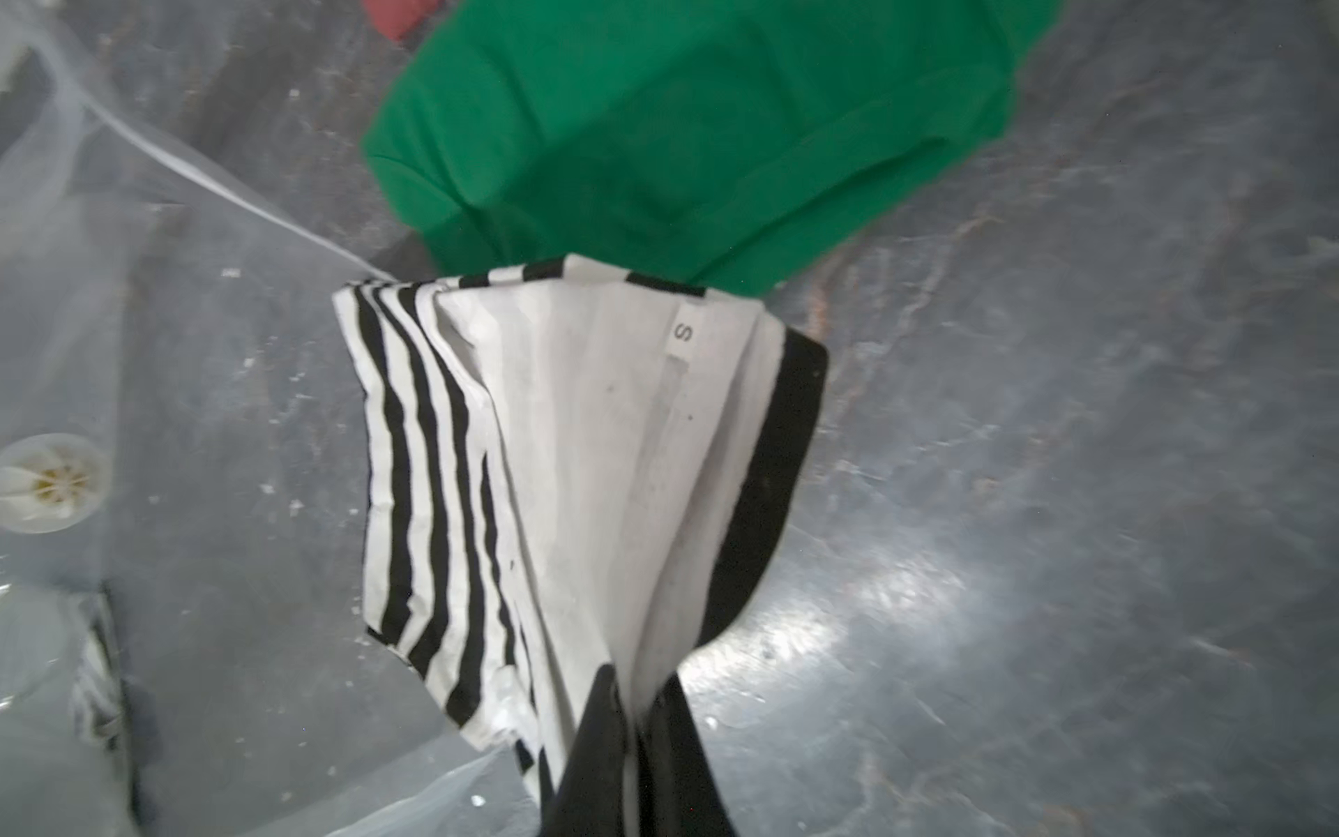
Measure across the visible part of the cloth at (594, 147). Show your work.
Actual size ≈ 27.1 cm
Edge pixels: (363, 147), (973, 147)
Apparent size = 973 - 363 = 610 px
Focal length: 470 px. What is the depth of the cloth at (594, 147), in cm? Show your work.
Distance from the camera = focal length × actual size / apparent size = 470 × 27.1 / 610 = 20.9 cm
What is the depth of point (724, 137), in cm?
20.4
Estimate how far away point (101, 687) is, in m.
0.367
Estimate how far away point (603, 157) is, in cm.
21.6
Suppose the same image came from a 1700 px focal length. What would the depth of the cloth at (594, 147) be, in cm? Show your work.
Distance from the camera = focal length × actual size / apparent size = 1700 × 27.1 / 610 = 75.5 cm
